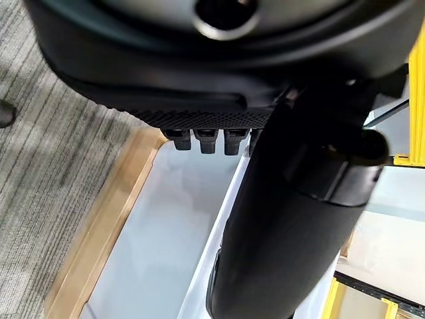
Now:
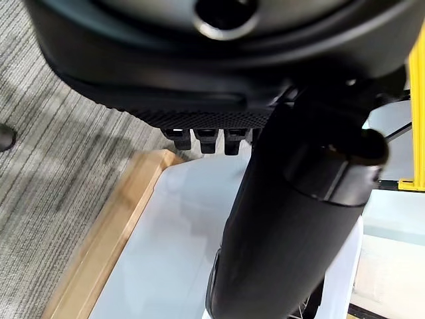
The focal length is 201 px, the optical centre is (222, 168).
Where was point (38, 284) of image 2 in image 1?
[48, 252]
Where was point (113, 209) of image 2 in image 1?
[115, 184]
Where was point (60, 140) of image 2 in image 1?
[59, 116]
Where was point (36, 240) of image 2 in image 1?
[44, 213]
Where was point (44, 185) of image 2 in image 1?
[46, 161]
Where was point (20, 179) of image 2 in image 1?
[23, 154]
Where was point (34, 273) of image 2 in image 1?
[44, 243]
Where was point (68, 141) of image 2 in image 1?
[66, 116]
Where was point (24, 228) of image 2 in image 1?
[31, 202]
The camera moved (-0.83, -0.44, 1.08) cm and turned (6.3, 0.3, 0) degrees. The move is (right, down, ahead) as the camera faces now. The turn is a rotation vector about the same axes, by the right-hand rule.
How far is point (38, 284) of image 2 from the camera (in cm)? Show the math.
Same point in image 1: (48, 252)
Lens distortion: small
With the camera's turn undone = (48, 252) rotated by (-6.3, -0.3, 0) degrees = (37, 280)
Parallax in y = 280 - 284 = -4 px, too small to triangulate
Estimated depth: about 44.7 cm
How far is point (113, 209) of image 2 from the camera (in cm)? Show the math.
Same point in image 1: (115, 184)
Lens distortion: small
With the camera's turn undone = (115, 184) rotated by (-6.3, -0.3, 0) degrees = (112, 207)
Parallax in y = 207 - 209 = -2 px, too small to triangulate
Estimated depth: about 45.4 cm
